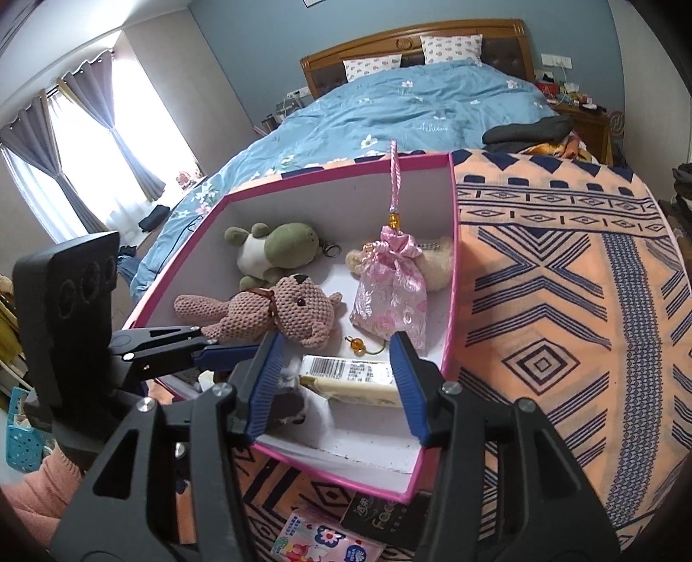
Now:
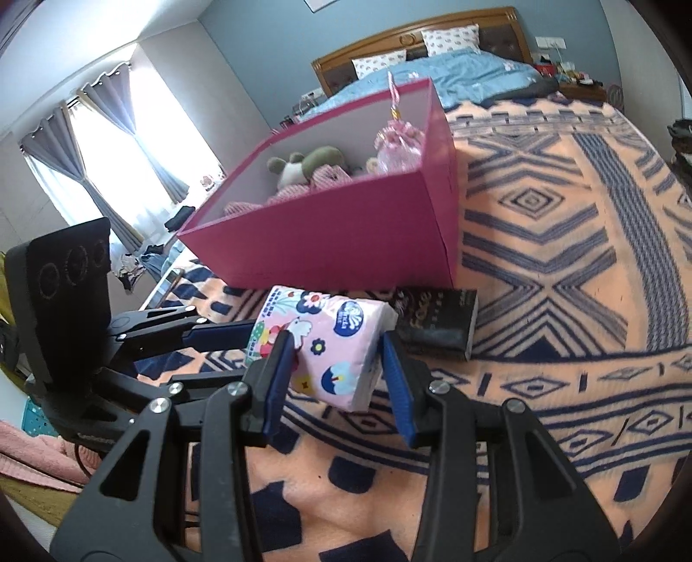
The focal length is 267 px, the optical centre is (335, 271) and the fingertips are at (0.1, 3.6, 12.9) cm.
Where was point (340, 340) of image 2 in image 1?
out of view
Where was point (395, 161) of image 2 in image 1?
[384, 293]
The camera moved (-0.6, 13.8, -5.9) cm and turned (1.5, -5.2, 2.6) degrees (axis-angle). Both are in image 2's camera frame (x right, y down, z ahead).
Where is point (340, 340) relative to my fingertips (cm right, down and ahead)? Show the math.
In image 1: out of view, so can't triangulate
Depth by eye ≈ 11.3 cm
Right of the camera = (x - centre x) × depth / focal length = (340 - 335) × 11.3 / 267 = 0.2 cm
Down from the camera = (y - centre y) × depth / focal length = (340 - 271) × 11.3 / 267 = 2.9 cm
From the fingertips = (right, down, depth) - fingertips = (0.2, 2.9, 11.3) - (0.1, 3.6, 12.9) = (0.1, -0.7, -1.6) cm
If I closed now, would that point be between the fingertips? maybe
